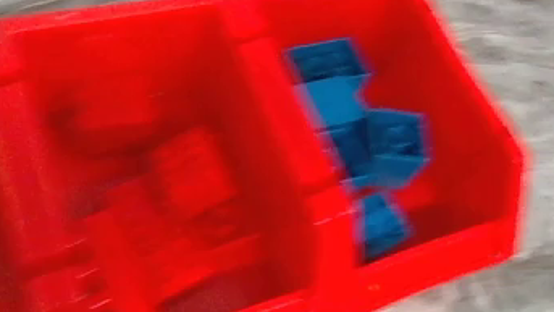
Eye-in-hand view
### Is the width of the blue brick @ column 394, row 130 smaller than 0.07 meters? Return a boolean.
true

### In the image, should the blue brick @ column 394, row 130 move up or down to reach the blue lego @ column 325, row 60?
up

### With the wrist camera held in place, toward which side should the blue brick @ column 394, row 130 be moved to centre it horizontally in the image?
left

